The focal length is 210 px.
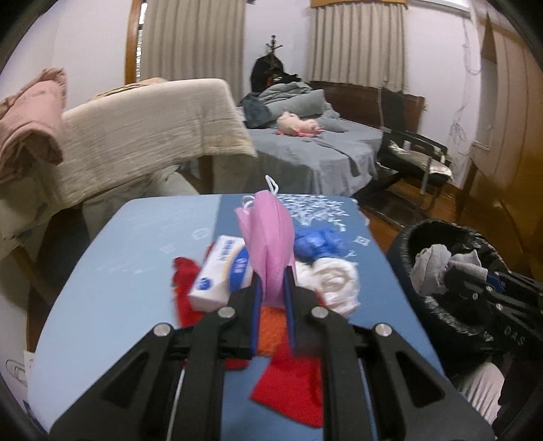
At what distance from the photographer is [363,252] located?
1.089ft

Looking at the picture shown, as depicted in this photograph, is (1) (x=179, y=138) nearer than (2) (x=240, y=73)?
Yes

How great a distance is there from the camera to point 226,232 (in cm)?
36.5

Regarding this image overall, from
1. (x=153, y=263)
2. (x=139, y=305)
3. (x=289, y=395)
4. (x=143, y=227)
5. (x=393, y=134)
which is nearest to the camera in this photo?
(x=289, y=395)

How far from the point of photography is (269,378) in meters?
0.17

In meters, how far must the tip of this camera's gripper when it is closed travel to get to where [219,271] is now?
0.11

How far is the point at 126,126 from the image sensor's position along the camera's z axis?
436mm

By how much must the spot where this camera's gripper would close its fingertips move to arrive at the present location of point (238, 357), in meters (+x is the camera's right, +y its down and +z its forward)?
(-0.012, 0.013, -0.069)

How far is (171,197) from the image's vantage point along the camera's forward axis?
467mm

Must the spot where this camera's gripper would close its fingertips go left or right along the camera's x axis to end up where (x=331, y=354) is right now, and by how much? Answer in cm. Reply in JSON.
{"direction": "right", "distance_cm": 1.8}

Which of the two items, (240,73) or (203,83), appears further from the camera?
(240,73)

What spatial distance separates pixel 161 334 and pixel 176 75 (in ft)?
9.17

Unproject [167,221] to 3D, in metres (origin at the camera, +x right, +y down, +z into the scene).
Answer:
(-0.213, -0.003, 0.387)

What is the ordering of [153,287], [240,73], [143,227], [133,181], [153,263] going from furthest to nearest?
[240,73]
[133,181]
[143,227]
[153,263]
[153,287]

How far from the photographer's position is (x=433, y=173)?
966 millimetres

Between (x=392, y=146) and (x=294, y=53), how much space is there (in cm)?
279.2

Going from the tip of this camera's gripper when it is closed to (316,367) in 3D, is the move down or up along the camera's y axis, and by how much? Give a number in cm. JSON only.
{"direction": "down", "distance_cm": 11.5}

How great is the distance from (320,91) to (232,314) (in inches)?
73.51

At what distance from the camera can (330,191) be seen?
103.7cm

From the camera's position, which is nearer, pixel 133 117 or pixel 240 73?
pixel 133 117

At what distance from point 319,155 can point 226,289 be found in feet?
3.00

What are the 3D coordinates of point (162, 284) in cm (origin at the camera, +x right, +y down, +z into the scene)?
(-15.8, 8.9, 26.1)

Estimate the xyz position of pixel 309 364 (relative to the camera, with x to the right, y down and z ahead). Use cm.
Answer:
(3.9, 14.7, 17.7)

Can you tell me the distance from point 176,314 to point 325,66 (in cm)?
341.6

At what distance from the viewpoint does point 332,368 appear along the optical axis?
4.7 cm

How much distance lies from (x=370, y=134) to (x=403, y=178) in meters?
0.76

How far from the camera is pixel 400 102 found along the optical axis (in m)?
1.23
